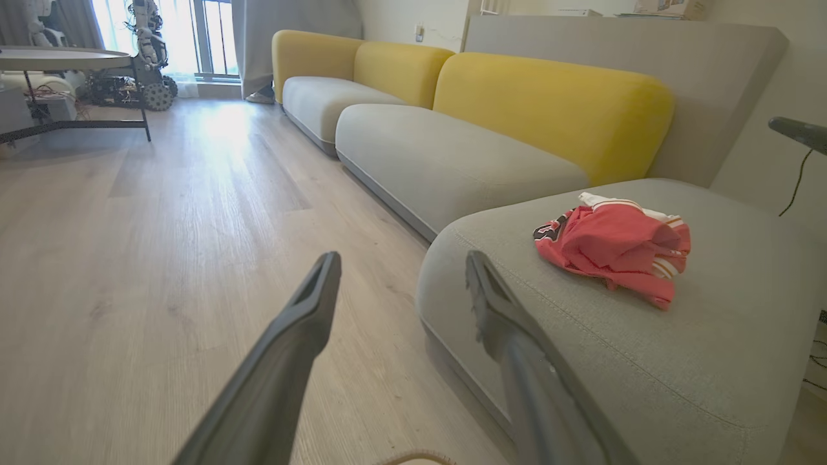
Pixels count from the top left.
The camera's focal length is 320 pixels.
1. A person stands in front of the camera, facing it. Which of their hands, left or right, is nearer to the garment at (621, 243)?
left
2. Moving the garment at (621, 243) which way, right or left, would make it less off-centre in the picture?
left
